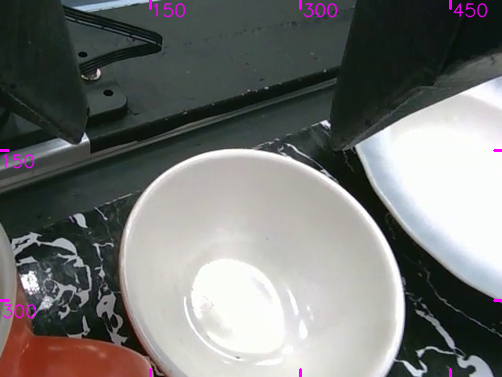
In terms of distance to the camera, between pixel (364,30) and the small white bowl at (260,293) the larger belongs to the small white bowl at (260,293).
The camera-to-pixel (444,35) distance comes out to 0.081 m.
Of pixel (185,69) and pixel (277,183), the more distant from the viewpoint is pixel (185,69).
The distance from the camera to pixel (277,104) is 0.324 m.
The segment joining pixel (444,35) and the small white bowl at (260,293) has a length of 0.158 m.
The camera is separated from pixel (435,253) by 0.223 m.
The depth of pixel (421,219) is 0.233 m.
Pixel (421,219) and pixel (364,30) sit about 0.139 m from each other.
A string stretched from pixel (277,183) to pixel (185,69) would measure 0.145 m.
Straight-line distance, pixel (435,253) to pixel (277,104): 0.156 m.
